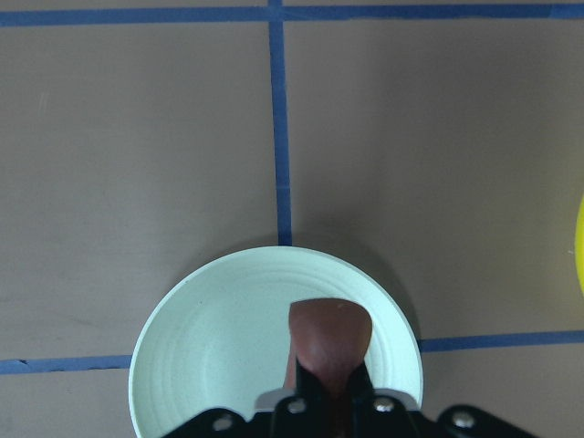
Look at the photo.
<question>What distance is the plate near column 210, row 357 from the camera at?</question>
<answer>0.30 m.</answer>
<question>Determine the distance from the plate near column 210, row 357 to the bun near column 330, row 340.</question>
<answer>0.19 m.</answer>
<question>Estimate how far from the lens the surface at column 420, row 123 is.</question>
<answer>0.30 m.</answer>
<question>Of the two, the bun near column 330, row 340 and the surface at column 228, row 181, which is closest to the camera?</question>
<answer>The bun near column 330, row 340.</answer>
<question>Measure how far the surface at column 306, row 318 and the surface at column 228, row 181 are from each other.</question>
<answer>0.17 m.</answer>
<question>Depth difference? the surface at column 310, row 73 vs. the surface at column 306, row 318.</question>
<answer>0.15 m.</answer>
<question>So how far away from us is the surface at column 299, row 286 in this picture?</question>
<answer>0.30 m.</answer>
